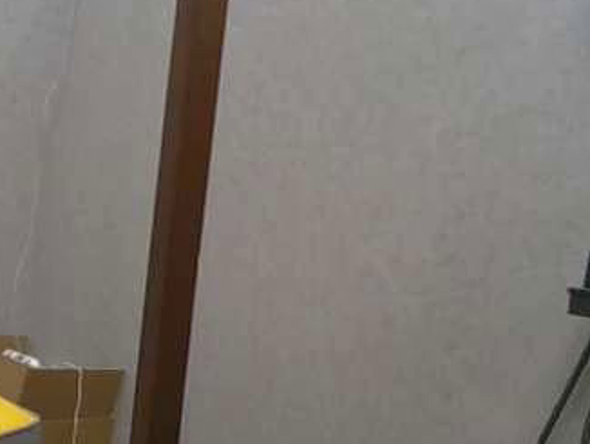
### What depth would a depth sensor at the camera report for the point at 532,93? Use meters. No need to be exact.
about 1.3 metres

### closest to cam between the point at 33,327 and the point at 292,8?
the point at 292,8

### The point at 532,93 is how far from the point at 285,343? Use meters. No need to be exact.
about 0.7 metres

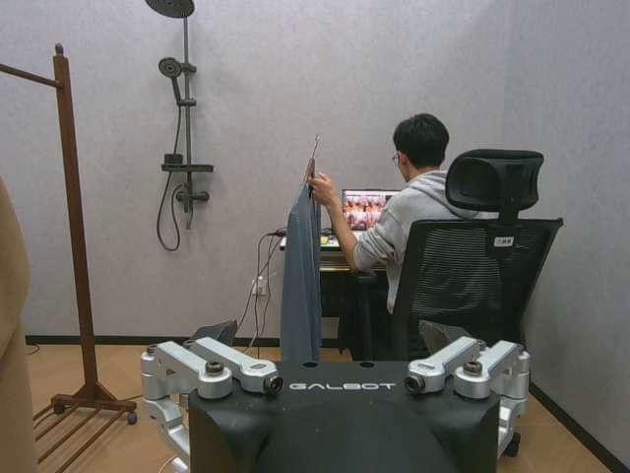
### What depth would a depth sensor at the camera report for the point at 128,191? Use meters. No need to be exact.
about 2.3 metres

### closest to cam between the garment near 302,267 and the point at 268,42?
the garment near 302,267

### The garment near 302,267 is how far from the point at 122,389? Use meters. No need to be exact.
about 1.4 metres

